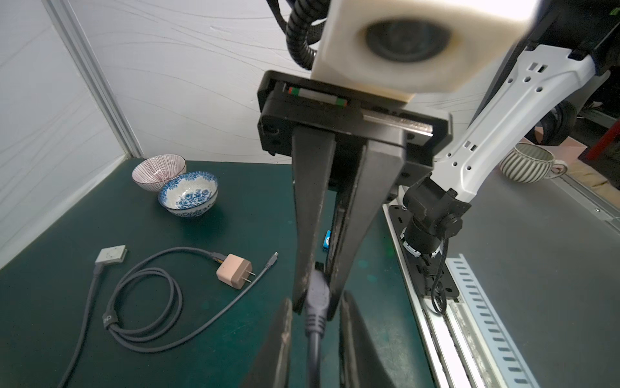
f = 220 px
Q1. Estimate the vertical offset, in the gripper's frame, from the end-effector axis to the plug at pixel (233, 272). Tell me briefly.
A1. It's 19cm down in the gripper's frame.

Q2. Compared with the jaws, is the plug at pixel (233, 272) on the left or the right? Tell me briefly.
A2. Pretty sure it's left.

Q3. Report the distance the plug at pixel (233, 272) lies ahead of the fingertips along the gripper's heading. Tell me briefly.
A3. That'd be 20cm.

